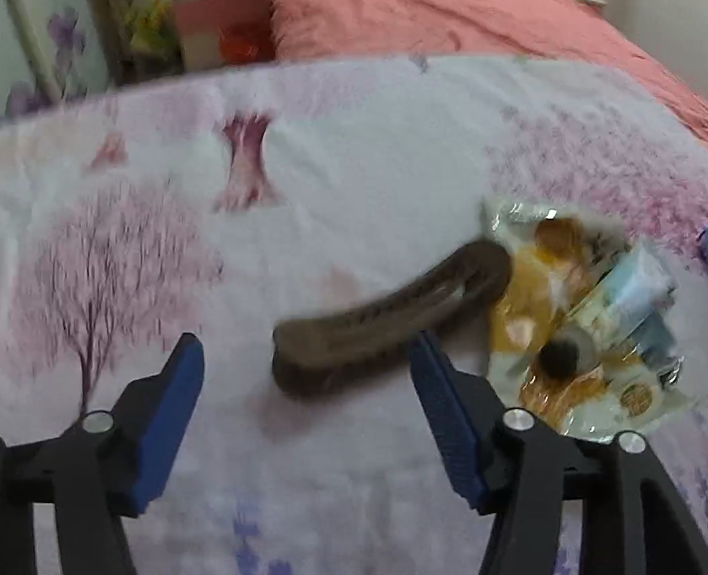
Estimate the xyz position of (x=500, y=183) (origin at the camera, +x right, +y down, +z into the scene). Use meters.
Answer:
(0.089, -0.060, 0.233)

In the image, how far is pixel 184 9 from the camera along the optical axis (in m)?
1.398

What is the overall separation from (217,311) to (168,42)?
6.728 feet

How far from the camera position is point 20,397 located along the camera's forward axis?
0.140 m

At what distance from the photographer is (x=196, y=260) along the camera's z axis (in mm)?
192

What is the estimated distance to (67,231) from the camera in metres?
0.199

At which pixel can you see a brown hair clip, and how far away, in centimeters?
[390, 317], 15.9 centimeters

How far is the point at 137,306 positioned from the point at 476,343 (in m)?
0.153

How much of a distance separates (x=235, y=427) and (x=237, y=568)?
0.055 meters

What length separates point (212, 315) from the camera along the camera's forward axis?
17.5 centimetres

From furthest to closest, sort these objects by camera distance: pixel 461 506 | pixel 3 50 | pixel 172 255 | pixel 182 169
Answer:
pixel 3 50 → pixel 182 169 → pixel 172 255 → pixel 461 506

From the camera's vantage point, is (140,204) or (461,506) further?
(140,204)

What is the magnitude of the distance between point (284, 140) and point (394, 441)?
0.192 metres

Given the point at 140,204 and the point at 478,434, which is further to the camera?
the point at 140,204

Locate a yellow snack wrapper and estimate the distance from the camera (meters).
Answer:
(581, 381), 0.150 meters

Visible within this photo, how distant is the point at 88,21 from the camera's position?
1.326 metres

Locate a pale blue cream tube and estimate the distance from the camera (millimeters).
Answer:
(628, 300), 159 millimeters

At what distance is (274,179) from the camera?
8.95 inches

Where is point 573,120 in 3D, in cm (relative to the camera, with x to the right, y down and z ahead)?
(18.4, -12.9, 28.5)

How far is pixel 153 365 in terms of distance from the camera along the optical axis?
159mm
